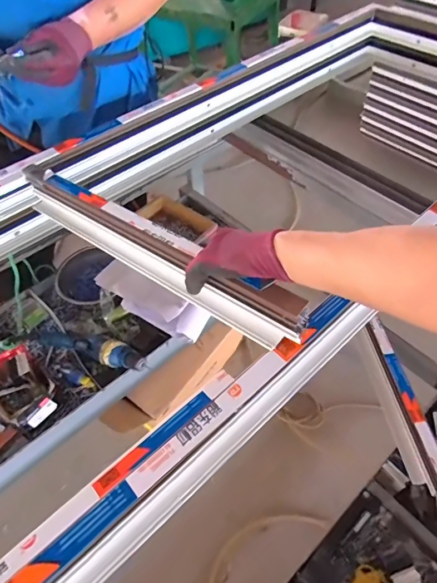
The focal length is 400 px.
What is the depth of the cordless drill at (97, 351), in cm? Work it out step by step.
Edges: (41, 331), (142, 366)
True size ≈ 25.5 cm
Size in pixels = √((142 − 41)² + (366 − 331)²) = 107 px
Distance = focal length × true size / size in pixels = 400 × 25.5 / 107 = 95.3 cm
